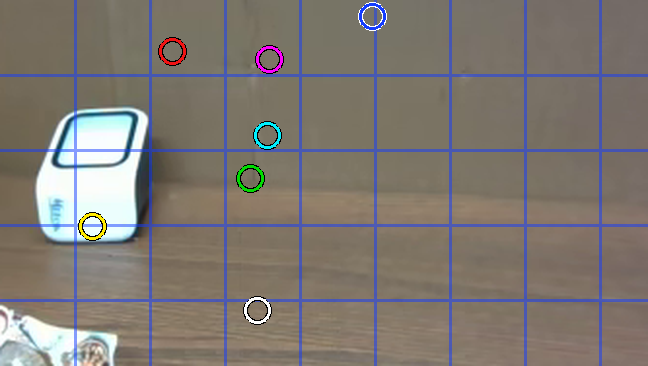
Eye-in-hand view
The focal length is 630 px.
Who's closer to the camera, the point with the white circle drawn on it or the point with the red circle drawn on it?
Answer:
The point with the white circle drawn on it.
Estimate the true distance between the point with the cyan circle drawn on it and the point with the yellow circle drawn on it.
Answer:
Around 20.4 cm.
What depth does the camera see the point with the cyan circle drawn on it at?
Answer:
Around 64.6 cm.
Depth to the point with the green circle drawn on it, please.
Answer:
Around 66.7 cm.
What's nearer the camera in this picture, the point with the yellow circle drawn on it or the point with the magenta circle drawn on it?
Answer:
The point with the yellow circle drawn on it.
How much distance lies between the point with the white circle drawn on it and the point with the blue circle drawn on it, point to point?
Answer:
Around 29.0 cm.
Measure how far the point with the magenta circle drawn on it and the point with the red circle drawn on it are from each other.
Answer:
Around 10.0 cm.
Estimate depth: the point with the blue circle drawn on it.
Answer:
Around 58.8 cm.
